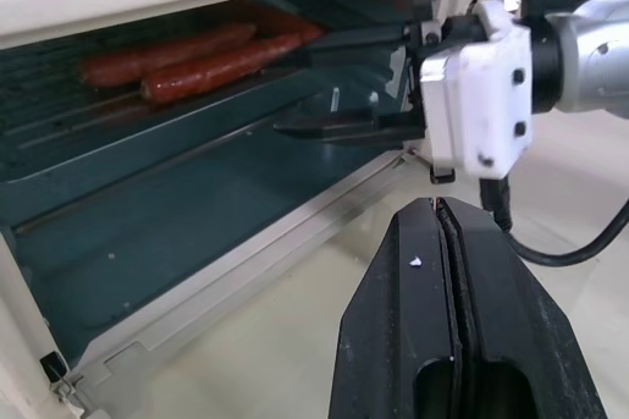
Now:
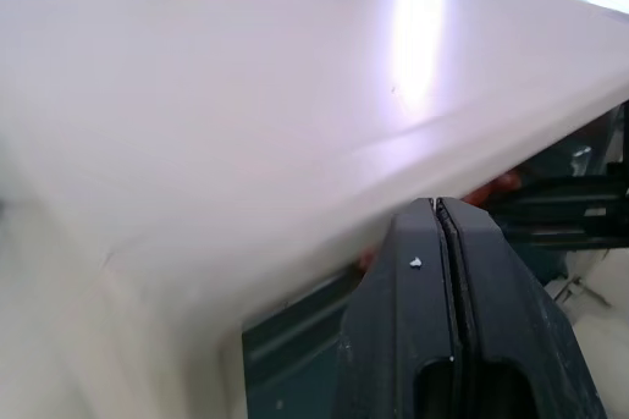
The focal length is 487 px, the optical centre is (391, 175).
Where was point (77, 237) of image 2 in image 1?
out of view
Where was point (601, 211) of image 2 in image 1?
[399, 72]
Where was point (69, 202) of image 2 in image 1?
out of view
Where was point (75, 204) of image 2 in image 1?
out of view
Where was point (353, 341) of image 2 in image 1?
on the gripper
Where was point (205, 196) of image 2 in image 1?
out of view
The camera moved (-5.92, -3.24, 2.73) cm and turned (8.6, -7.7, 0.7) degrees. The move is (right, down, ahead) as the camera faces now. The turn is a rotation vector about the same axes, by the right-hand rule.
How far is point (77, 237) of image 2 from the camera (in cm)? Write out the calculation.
In image 1: out of view, so can't triangulate
Depth ~ 8.8 cm
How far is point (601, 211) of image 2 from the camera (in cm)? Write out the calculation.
In image 1: (399, 72)
Lens distortion: small
Corrected for the turn = (399, 72) rotated by (-8.6, 7.7, -0.7) degrees = (463, 145)
Parallax in x = 463 - 601 = -138 px
Pixels from centre = 463 - 391 = 72 px
Depth = (focal length * move right - pixels from centre * move ahead) / parallax = (487 * (-5.92) - 72 * 2.73) / (-138) = (-2883.04 - 196.56) / (-138) = -3079.6 / (-138) = 22.3 cm
